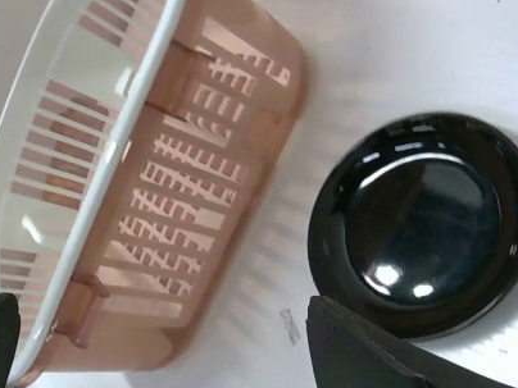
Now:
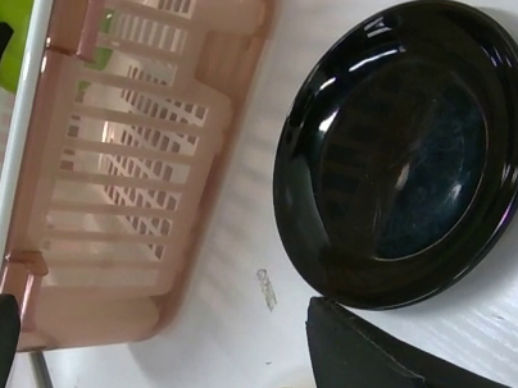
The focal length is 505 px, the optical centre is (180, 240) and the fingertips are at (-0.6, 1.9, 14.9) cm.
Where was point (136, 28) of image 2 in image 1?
[208, 98]
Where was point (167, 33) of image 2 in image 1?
[227, 104]
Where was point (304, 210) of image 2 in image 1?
[338, 261]
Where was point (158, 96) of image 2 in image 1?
[211, 153]
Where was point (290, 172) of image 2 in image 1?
[327, 229]
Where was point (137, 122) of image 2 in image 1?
[192, 173]
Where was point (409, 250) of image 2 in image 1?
[428, 299]
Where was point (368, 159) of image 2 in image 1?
[396, 225]
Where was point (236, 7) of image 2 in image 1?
[282, 91]
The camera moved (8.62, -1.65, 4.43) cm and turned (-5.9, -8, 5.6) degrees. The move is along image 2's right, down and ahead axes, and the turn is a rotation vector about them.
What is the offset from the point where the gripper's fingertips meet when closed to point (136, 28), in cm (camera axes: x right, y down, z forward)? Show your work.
In image 1: (208, 98)
Lens distortion: small
With the camera's turn undone = (208, 98) rotated by (5.9, 8, -5.6) degrees = (265, 31)
Parallax in x = 265 - 136 = 129 px
Pixels from centre = 265 - 180 = 85 px
Depth = (focal length * move right - pixels from centre * move ahead) / parallax = (505 * 8.62 - 85 * 4.43) / 129 = (4353.1 - 376.55) / 129 = 3976.55 / 129 = 30.8 cm
Right of the camera = (x - centre x) * depth / focal length = (136 - 180) * 30.8 / 505 = -2.7 cm
Down from the camera = (y - centre y) * depth / focal length = (28 - 240) * 30.8 / 505 = -12.9 cm
Offset = (right, down, depth) - fingertips = (-2.7, -12.9, 30.8) - (-0.6, 1.9, 14.9) = (-2.1, -14.8, 15.9) cm
Between the fingers? no
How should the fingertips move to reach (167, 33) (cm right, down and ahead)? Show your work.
In image 1: (227, 104)
Lens distortion: small
With the camera's turn undone = (227, 104) rotated by (5.9, 8, -5.6) degrees = (285, 35)
Parallax in x = 285 - 167 = 118 px
Pixels from centre = 285 - 180 = 105 px
Depth = (focal length * move right - pixels from centre * move ahead) / parallax = (505 * 8.62 - 105 * 4.43) / 118 = (4353.1 - 465.15) / 118 = 3887.95 / 118 = 32.9 cm
Right of the camera = (x - centre x) * depth / focal length = (167 - 180) * 32.9 / 505 = -0.8 cm
Down from the camera = (y - centre y) * depth / focal length = (33 - 240) * 32.9 / 505 = -13.5 cm
Offset = (right, down, depth) - fingertips = (-0.8, -13.5, 32.9) - (-0.6, 1.9, 14.9) = (-0.2, -15.4, 18.0) cm
Between the fingers? no
